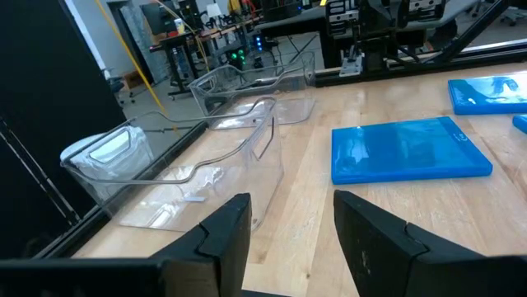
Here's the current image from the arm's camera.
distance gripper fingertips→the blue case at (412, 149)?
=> around 29.4 centimetres
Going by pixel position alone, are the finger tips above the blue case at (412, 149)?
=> no
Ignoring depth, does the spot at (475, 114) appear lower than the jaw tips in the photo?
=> no
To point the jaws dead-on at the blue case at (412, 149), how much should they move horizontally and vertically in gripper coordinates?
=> right 17.9 centimetres, down 5.9 centimetres
